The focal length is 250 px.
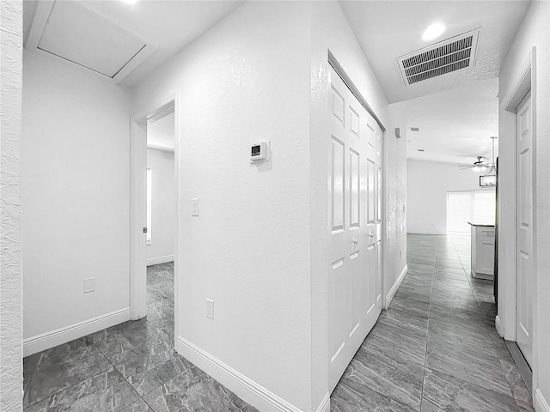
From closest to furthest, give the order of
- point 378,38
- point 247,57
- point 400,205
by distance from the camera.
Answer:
1. point 247,57
2. point 378,38
3. point 400,205

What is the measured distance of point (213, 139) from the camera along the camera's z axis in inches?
67.7

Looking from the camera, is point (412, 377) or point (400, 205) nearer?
point (412, 377)

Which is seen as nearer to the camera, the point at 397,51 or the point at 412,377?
the point at 412,377

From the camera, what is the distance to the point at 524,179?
1936mm

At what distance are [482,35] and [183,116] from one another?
235cm

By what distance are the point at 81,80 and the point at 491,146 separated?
8.74m

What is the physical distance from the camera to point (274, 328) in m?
1.36

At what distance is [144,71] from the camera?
2297 millimetres

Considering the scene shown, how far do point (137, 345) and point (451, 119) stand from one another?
5941 millimetres

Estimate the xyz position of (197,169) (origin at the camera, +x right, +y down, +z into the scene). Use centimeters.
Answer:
(-59, -27, 184)

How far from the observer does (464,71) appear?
2299 millimetres

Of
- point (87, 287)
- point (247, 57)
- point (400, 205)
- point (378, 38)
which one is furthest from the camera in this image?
point (400, 205)

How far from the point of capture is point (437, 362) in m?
1.87

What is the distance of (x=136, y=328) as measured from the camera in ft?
7.88

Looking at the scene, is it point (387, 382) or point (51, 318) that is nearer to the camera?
point (387, 382)

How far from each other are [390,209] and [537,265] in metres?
1.60

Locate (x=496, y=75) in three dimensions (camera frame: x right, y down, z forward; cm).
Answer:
(215, -126, 238)

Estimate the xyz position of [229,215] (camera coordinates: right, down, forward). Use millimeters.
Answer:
(-296, 59, 1606)

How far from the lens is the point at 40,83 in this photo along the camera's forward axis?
6.77 feet

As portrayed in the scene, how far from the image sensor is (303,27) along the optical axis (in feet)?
4.11

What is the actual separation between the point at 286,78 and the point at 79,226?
2287mm

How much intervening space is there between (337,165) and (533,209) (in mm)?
1339
